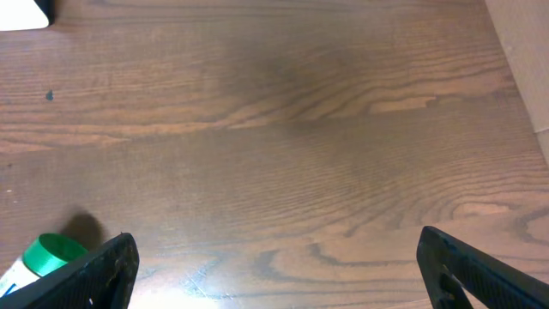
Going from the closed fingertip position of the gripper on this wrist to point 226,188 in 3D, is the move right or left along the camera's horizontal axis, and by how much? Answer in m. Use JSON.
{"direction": "left", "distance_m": 0.063}

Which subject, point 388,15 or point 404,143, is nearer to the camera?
point 404,143

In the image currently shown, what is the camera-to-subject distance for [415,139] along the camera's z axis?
1.416 feet

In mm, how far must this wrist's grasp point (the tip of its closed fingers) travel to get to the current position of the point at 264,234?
298

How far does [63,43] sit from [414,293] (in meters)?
0.632

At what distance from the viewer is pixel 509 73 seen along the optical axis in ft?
1.558

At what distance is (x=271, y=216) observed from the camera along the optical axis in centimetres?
38.8

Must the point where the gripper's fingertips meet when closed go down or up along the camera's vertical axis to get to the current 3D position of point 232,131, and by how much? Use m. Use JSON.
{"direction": "up", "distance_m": 0.067}

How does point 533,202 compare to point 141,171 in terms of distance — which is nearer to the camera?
point 141,171

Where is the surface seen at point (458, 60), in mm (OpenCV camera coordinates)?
(320, -159, 473)

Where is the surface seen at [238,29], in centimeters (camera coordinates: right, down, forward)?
(-5.5, -20.2, 45.2)

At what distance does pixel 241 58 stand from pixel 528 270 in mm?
529

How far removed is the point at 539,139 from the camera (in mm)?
448

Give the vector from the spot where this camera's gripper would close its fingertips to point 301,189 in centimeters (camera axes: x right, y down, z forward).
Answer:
(4.3, 1.7, 30.5)

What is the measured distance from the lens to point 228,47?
0.443 meters

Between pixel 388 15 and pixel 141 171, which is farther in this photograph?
pixel 388 15

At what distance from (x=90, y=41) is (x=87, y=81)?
67 millimetres

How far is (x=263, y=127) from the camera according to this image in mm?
416

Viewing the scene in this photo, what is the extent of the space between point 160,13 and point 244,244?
0.385 meters

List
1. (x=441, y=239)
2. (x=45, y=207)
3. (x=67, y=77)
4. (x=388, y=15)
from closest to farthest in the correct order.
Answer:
(x=441, y=239)
(x=45, y=207)
(x=67, y=77)
(x=388, y=15)

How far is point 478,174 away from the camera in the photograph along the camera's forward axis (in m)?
0.427

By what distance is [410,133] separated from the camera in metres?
0.433

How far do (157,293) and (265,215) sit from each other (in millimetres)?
171

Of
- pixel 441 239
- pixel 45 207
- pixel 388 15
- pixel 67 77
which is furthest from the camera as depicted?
pixel 388 15

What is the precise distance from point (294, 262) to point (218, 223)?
11.6cm

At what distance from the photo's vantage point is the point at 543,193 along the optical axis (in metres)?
0.429

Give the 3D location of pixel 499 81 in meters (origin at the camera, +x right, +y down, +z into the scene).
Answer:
(0.388, -0.121, 0.469)
